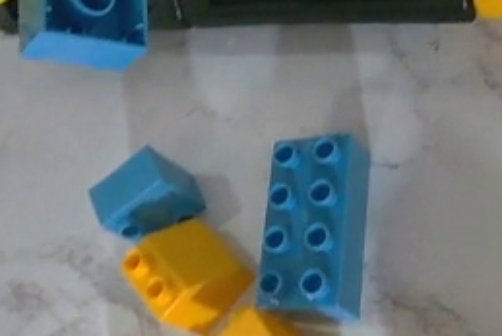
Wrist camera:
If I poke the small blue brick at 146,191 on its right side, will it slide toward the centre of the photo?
no
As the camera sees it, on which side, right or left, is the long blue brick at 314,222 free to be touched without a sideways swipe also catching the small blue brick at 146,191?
right
